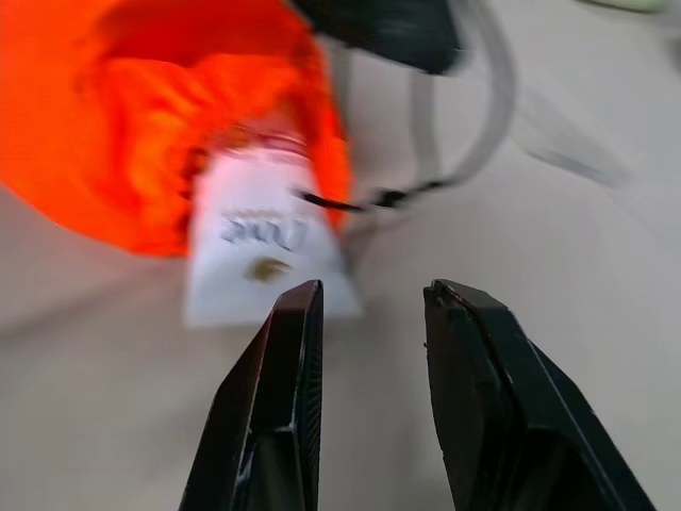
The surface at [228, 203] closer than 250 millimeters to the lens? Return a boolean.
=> true
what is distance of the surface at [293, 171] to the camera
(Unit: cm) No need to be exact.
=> 17
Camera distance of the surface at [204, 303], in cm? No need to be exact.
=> 14
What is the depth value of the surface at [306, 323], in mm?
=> 74
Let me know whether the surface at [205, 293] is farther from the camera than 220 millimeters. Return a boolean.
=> false
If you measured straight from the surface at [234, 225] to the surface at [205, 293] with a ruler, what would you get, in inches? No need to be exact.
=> 1
